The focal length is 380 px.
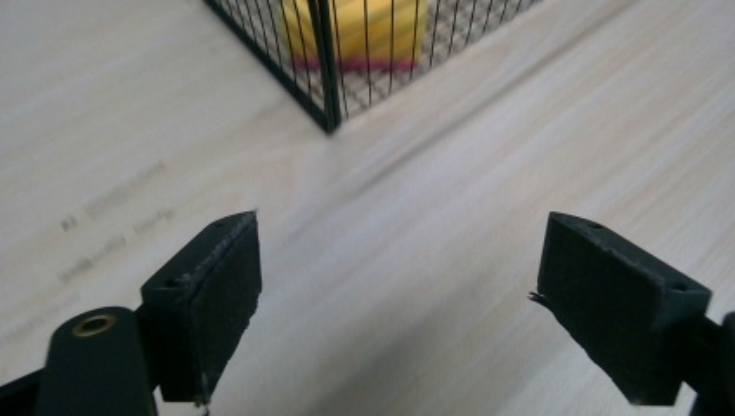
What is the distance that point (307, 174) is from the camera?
6.92 inches

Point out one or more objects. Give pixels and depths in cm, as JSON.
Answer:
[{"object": "sponge", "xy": [364, 30], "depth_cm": 17.8}]

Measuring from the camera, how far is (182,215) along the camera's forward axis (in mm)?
169

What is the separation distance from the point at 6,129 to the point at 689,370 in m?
0.287

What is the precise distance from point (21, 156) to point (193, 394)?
19.8cm

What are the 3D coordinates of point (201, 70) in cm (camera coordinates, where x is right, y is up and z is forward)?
(-9.3, 7.7, 21.0)

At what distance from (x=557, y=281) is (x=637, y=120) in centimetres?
13.9

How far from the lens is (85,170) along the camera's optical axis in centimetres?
18.3

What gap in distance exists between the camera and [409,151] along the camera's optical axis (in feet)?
0.587

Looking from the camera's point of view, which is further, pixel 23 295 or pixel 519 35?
pixel 519 35

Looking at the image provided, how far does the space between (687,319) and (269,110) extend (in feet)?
0.596

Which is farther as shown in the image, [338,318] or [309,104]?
[309,104]

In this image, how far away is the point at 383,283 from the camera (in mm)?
152

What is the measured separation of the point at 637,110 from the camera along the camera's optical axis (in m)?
0.184

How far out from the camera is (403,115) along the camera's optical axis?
189mm

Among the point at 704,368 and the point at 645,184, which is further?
the point at 645,184

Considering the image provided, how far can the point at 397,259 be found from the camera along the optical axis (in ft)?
0.511

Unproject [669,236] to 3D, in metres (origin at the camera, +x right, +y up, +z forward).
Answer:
(0.125, -0.012, 0.155)
